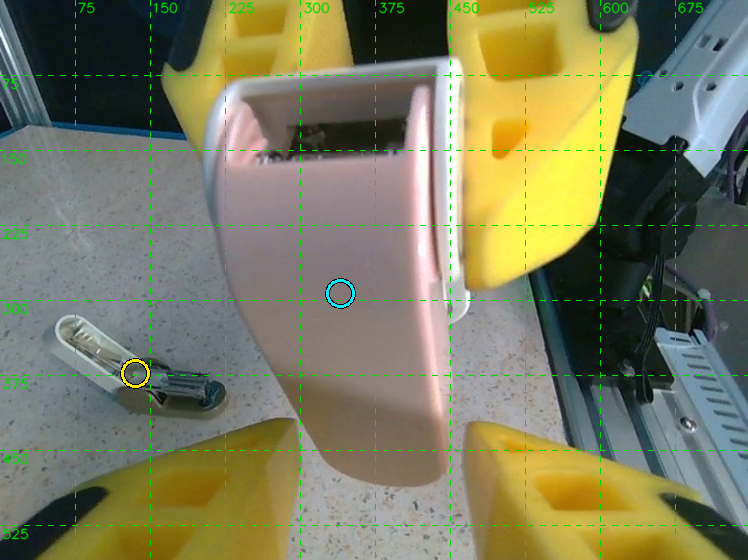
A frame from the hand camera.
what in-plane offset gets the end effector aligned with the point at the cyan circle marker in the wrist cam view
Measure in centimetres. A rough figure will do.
left: 1 centimetre / up: 4 centimetres
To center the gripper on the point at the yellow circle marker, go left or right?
left
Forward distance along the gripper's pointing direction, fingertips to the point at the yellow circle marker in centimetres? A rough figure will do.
16 centimetres
